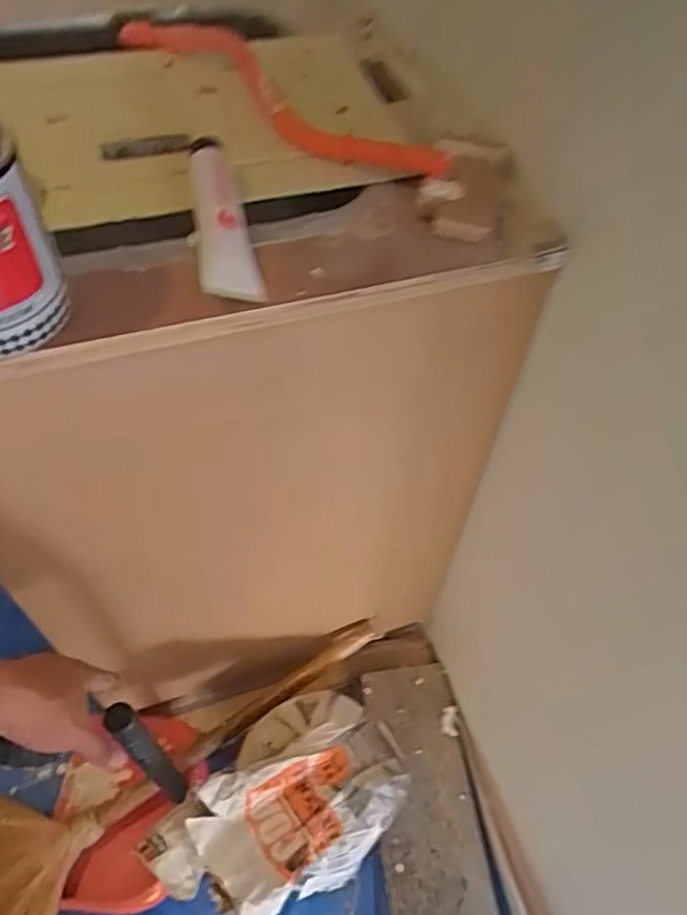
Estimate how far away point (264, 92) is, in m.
0.62
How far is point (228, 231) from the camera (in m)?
0.51
